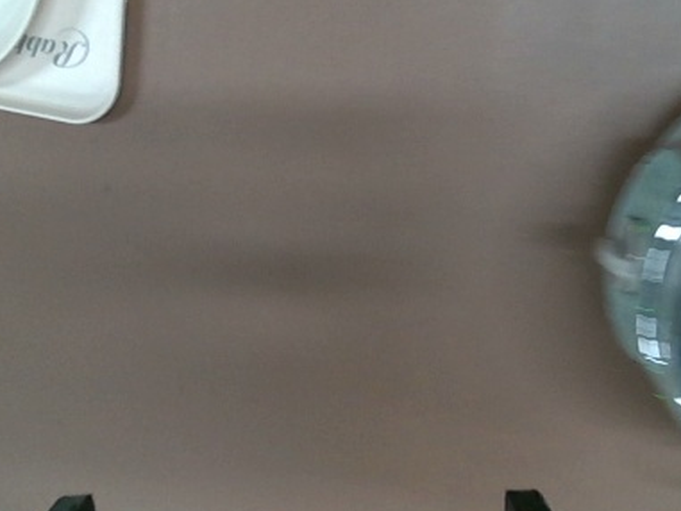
- how far away is point (67, 247) from point (65, 245)
In centimeters, please.
- Approx. 0.2 cm.
- Report the depth value at point (45, 395). In centimeters, please.
- Approx. 56.8 cm.
- How far away does point (479, 20) sit from the point where this was shot? In centimeters, please.
- Approx. 41.8 cm.
- Depth-wise, which is further back, point (315, 31) or point (67, 247)?
- Point (67, 247).
- point (134, 327) vs point (390, 117), which is further away
- Point (134, 327).
- does point (65, 245) sit further than 30 cm away from the lens
Yes or no?
- Yes.
